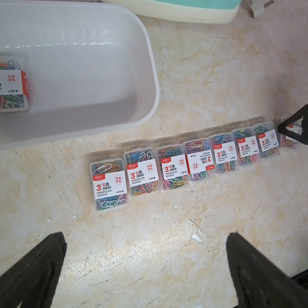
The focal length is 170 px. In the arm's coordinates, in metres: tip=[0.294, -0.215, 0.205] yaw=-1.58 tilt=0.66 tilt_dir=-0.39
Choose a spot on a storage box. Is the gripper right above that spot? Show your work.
Storage box: pixel (78, 62)
Going straight down, the gripper lands at: (110, 198)
Error right in the image ~ -0.053 m
Error up in the image ~ 0.200 m
Image right, in the arm's axes = (cos(yaw), sin(yaw)) = (cos(-1.58), sin(-1.58)) = (-0.009, -1.000)
Image up, in the arm's axes = (-sin(yaw), cos(yaw)) = (1.000, -0.009)
Move = error right * image right + error up * image up = -0.053 * (-0.009, -1.000) + 0.200 * (1.000, -0.009) = (0.200, 0.051) m
New position = tip + move = (0.294, -0.215) + (0.200, 0.051) = (0.494, -0.164) m
Distance to move = sqrt(0.200**2 + 0.051**2) = 0.206 m
Lined up (within 0.02 m)? 0.206 >= 0.02, so no
